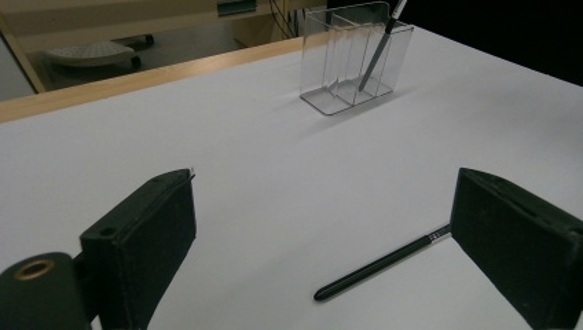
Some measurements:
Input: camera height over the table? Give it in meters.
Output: Approx. 0.197 metres.
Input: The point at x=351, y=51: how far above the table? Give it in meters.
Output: Approx. 0.077 metres.
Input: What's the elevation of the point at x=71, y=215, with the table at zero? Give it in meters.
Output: Approx. 0.000 metres.
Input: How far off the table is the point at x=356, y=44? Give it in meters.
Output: Approx. 0.083 metres.
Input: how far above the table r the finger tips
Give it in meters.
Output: Approx. 0.116 metres.
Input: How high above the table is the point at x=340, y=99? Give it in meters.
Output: Approx. 0.020 metres.
